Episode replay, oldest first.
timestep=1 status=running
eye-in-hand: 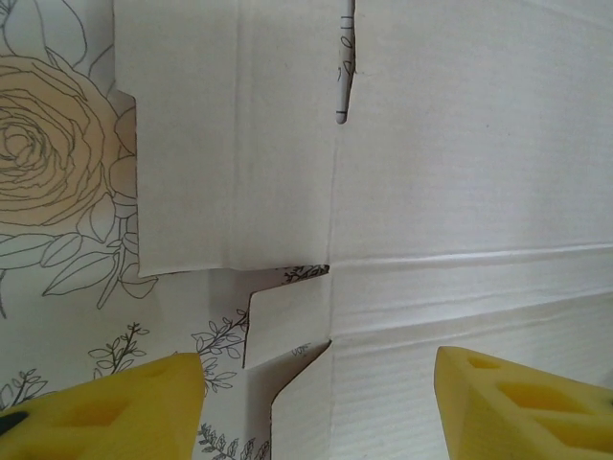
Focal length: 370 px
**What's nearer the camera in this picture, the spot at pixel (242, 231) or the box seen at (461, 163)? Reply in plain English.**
That would be the spot at pixel (242, 231).

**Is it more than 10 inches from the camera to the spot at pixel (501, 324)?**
No

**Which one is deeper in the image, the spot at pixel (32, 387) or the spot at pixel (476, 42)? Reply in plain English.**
The spot at pixel (476, 42).

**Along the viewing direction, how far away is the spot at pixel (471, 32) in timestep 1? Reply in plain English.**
About 5.1 inches from the camera.

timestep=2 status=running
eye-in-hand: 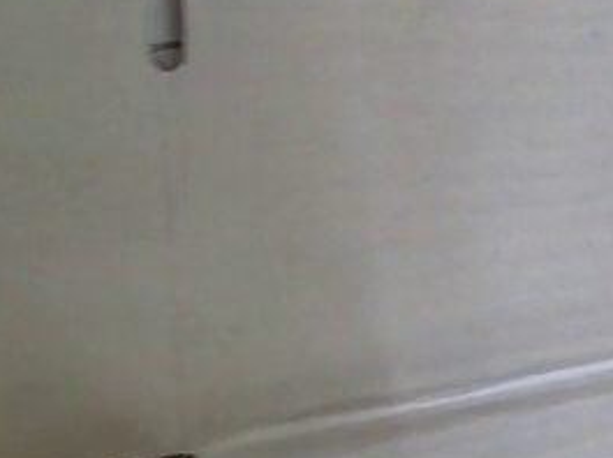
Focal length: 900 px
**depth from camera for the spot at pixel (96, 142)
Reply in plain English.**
4.1 inches from the camera.

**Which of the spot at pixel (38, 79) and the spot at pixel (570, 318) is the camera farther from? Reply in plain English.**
the spot at pixel (570, 318)

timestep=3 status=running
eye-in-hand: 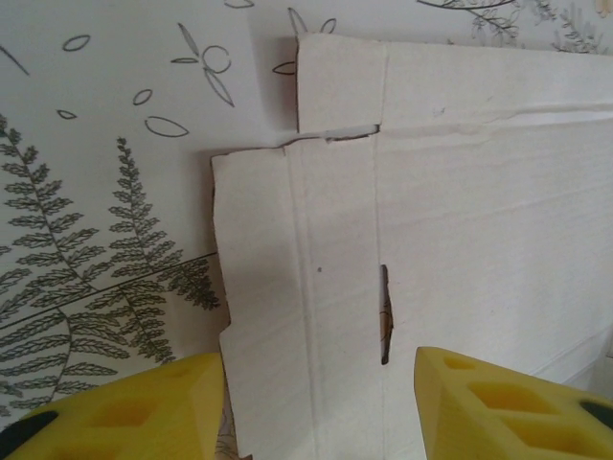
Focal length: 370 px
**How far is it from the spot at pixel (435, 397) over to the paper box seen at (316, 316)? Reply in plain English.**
2.0 inches

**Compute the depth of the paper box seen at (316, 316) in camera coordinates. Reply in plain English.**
Looks like 4.8 inches.

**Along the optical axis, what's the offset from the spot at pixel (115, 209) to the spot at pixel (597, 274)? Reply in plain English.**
Approximately 5.3 inches.

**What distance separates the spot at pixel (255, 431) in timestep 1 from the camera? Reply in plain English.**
Maybe 4.8 inches.

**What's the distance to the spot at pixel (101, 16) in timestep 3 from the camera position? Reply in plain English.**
The spot at pixel (101, 16) in timestep 3 sits about 3.1 inches away.

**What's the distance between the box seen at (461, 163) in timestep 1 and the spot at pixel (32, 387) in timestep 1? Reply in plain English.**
5.9 inches or so.

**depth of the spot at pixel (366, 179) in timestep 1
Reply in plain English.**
It's about 4.8 inches away.

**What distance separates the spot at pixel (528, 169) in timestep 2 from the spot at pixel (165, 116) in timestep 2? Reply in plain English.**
Looks like 2.0 inches.

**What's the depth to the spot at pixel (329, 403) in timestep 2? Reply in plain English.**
Roughly 4.7 inches from the viewpoint.

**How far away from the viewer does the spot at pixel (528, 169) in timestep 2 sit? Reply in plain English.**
5.0 inches.

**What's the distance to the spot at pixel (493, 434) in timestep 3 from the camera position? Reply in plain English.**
The spot at pixel (493, 434) in timestep 3 sits about 2.2 inches away.

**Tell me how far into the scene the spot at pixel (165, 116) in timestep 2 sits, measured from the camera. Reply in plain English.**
About 4.2 inches.

